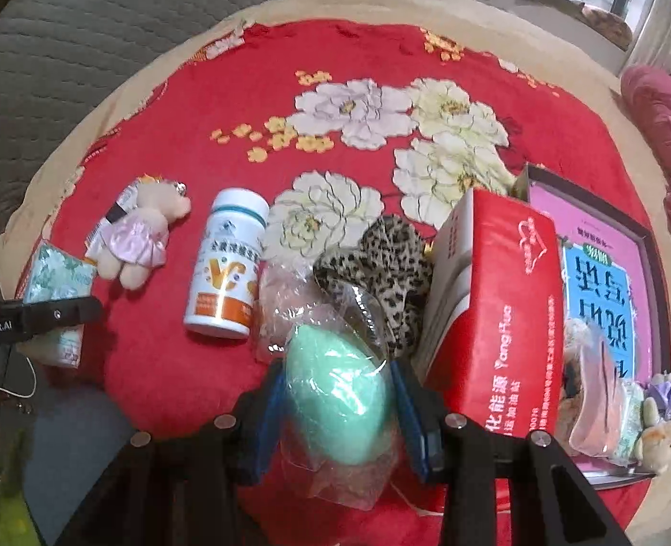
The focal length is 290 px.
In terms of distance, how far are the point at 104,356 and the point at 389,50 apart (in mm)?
596

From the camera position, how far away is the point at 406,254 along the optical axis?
20.1 cm

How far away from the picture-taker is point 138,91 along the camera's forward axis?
1.370ft

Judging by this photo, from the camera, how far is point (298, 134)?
308 mm

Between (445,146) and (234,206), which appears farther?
(445,146)

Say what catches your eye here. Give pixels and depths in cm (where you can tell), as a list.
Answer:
- vitamin bottle (230, 265): 19.1 cm
- leopard scrunchie (388, 265)
- tray (632, 250)
- bagged green sponge (340, 400): 9.2 cm
- red carton (503, 318): 12.5 cm

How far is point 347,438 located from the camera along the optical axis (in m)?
0.09

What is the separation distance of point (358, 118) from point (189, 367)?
1.039ft

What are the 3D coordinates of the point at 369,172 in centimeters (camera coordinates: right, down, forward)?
(3.2, -9.8, 27.3)

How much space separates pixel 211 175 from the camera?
0.28 m

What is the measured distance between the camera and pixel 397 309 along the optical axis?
157mm

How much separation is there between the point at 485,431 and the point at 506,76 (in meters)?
0.59

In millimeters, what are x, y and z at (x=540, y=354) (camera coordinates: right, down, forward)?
(103, 39, 116)

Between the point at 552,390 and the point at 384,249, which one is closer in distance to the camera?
the point at 552,390

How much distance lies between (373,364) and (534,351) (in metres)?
0.09

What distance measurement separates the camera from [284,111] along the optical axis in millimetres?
331

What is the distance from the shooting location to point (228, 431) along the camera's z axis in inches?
2.75

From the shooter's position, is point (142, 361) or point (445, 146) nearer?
point (142, 361)
